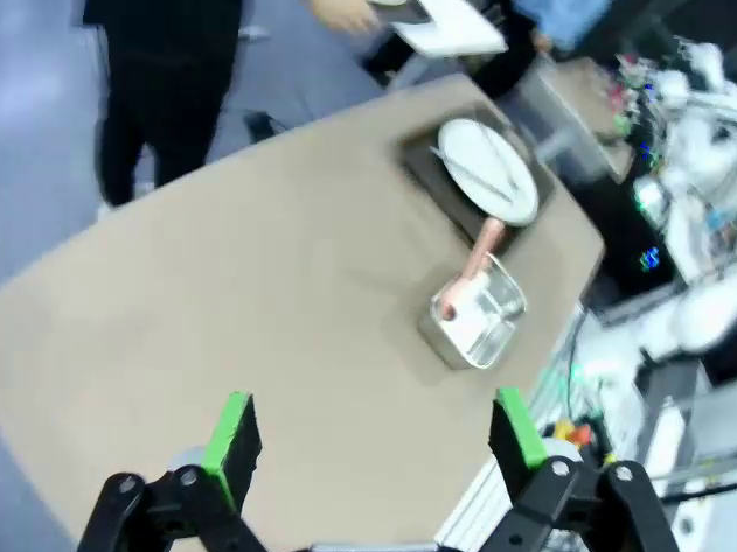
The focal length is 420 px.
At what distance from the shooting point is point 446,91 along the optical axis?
934 mm

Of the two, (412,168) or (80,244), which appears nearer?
(80,244)

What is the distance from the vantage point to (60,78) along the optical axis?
1.323 meters

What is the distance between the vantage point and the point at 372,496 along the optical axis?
18.85 inches

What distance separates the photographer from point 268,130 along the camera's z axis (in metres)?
1.694

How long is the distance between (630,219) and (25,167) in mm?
2706

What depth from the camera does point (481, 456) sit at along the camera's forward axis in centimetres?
57.4

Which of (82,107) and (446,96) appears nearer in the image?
(446,96)

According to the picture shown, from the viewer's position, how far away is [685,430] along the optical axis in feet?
3.542

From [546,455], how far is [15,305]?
0.520 meters

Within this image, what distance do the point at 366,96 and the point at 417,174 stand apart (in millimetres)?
1596

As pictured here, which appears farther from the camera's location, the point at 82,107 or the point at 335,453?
the point at 82,107

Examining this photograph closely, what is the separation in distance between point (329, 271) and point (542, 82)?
1.611 meters

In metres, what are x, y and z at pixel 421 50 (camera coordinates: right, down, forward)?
(0.139, -0.599, 1.014)

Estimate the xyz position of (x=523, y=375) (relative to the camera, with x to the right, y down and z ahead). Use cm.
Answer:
(26.5, 16.8, 67.7)

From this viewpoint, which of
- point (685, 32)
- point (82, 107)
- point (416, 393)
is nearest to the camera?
point (416, 393)

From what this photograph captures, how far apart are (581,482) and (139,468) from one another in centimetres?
43.8

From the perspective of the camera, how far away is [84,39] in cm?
144.3

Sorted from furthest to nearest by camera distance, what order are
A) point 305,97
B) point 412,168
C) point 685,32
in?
point 685,32
point 305,97
point 412,168

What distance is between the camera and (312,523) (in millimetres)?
433

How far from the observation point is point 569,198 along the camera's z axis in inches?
40.01

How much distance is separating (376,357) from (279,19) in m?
2.264

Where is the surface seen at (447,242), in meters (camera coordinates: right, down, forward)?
(0.136, -0.058, 0.717)
